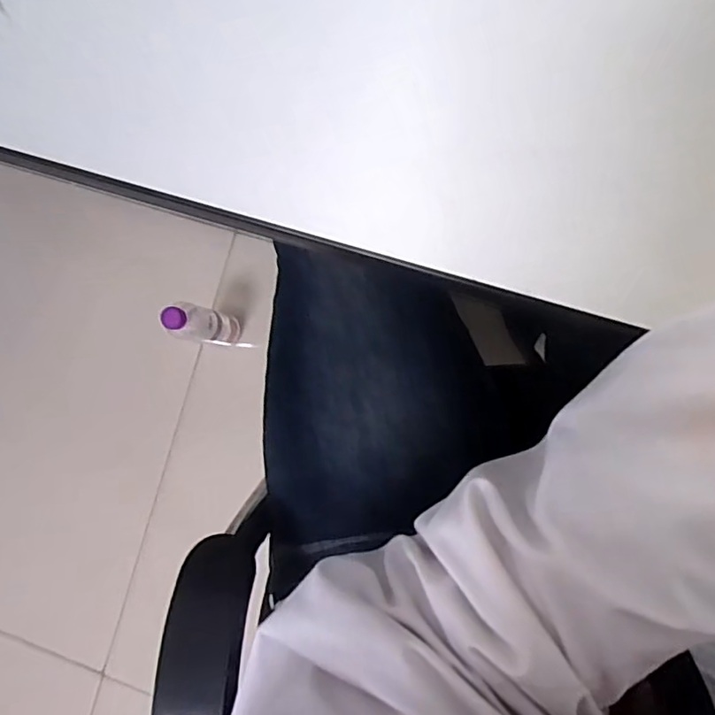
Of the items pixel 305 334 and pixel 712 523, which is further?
pixel 305 334

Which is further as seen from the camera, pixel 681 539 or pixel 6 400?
pixel 6 400

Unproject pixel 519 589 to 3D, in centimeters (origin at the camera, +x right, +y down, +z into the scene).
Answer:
(5.1, 7.3, 18.3)

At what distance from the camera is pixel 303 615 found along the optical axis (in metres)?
0.220

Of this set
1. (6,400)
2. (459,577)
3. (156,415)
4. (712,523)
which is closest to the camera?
(712,523)

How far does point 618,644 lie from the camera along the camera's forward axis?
0.560 feet

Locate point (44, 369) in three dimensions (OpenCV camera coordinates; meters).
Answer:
(-0.343, 0.013, 0.640)

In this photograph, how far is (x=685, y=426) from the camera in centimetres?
16.8

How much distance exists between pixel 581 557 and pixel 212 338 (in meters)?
0.771

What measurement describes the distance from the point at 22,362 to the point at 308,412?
0.359m

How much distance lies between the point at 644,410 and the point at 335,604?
0.410ft

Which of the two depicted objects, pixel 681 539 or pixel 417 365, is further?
pixel 417 365

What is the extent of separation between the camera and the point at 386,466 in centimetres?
38.2

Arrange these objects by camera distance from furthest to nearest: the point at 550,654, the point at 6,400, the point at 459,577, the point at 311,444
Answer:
the point at 6,400
the point at 311,444
the point at 459,577
the point at 550,654

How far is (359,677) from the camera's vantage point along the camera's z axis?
18.9 centimetres

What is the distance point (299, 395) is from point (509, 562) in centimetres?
23.6

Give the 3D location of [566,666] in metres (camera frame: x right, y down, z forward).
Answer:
(0.062, 0.092, 0.173)

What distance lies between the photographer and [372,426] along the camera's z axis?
1.280 feet

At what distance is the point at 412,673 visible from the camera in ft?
0.583

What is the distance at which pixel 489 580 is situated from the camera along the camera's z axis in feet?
0.616

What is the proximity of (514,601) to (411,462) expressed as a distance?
20.3 cm

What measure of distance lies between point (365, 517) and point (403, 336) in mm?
123

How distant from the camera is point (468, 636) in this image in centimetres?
18.2
